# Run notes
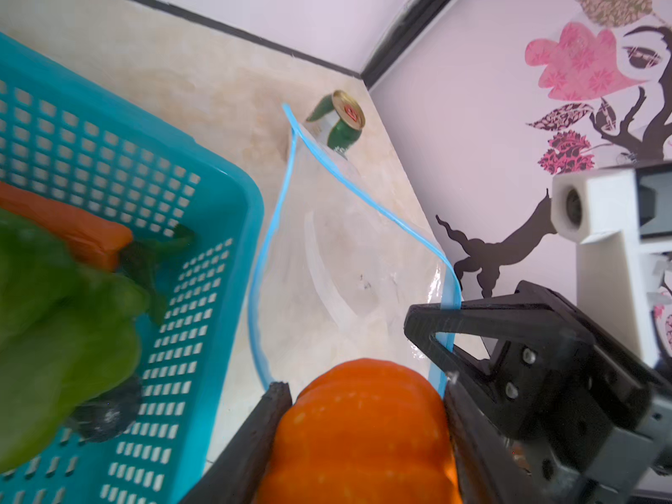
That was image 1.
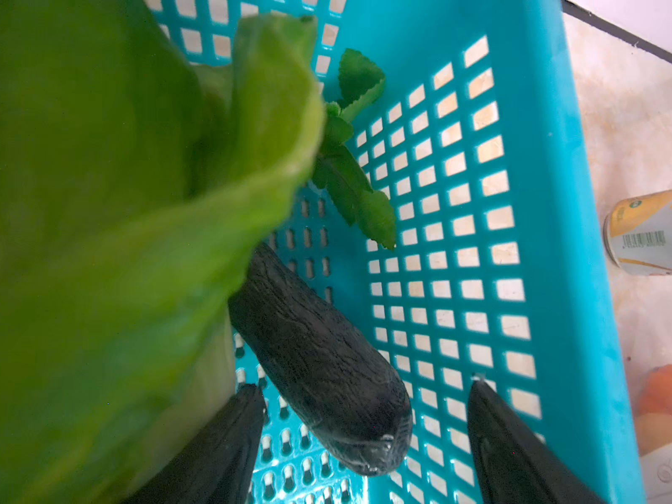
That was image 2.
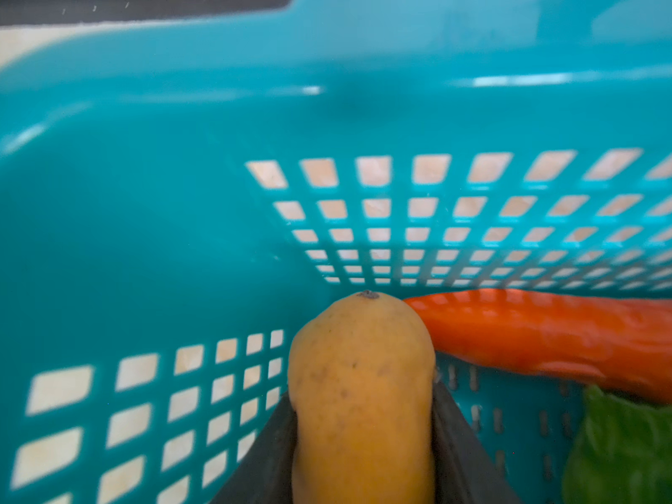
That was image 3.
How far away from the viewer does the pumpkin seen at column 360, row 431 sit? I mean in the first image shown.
About 0.071 m

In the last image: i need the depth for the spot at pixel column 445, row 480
About 0.073 m

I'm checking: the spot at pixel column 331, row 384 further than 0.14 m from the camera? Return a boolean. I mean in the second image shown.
False

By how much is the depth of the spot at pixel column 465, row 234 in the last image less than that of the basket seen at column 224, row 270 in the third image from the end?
0.134 m

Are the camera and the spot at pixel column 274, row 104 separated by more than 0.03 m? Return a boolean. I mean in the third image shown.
True

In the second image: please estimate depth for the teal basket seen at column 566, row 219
About 0.071 m

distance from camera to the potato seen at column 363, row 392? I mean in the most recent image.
About 0.072 m

